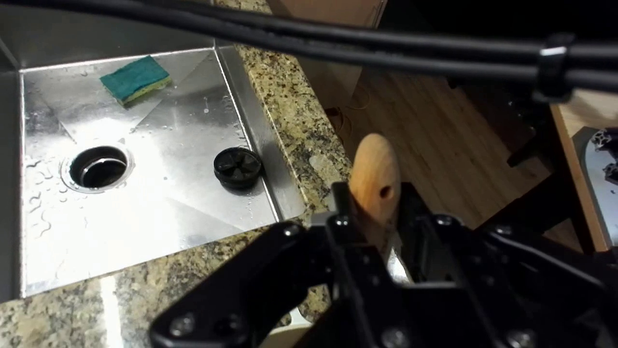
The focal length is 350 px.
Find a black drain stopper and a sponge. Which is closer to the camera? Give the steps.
Black drain stopper: pixel (238, 167), depth ≈ 63.9 cm
Sponge: pixel (134, 77), depth ≈ 71.1 cm
Comparison: 63.9 < 71.1
Closer to the camera: black drain stopper
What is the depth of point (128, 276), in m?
0.39
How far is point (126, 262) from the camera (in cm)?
54.8
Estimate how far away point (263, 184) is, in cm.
65.5
